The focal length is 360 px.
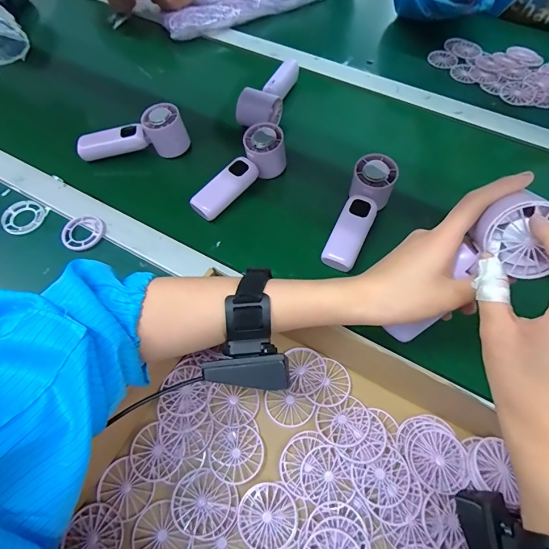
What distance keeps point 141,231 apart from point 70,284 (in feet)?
0.686

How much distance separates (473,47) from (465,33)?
0.108m

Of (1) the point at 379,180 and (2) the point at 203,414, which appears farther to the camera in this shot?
(1) the point at 379,180

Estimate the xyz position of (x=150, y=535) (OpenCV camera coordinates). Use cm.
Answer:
(-10.6, 22.2, 30.8)

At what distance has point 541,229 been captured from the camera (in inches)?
8.93

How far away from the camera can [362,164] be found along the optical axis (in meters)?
0.458

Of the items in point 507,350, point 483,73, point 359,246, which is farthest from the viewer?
point 483,73

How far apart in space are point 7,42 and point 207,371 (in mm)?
270

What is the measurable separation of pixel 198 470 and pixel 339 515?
12.9 centimetres

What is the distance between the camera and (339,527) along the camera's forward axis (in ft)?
0.989

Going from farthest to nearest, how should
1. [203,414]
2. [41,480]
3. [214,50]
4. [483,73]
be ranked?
[214,50], [483,73], [203,414], [41,480]

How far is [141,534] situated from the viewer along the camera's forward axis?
12.13 inches

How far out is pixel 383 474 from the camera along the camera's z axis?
32.0cm

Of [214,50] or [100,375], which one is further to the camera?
[214,50]

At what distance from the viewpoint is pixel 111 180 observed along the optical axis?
56.8 cm

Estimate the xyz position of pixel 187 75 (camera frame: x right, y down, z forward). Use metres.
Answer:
(-0.190, -0.435, 0.787)

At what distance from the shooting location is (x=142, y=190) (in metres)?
0.610

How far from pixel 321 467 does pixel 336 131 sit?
64.6cm

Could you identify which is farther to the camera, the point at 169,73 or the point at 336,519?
the point at 169,73

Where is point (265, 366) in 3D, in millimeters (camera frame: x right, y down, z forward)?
(-7, 73, 289)

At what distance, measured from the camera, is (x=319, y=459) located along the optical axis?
334 millimetres

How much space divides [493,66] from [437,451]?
65.2 centimetres

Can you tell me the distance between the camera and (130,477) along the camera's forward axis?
1.079 ft
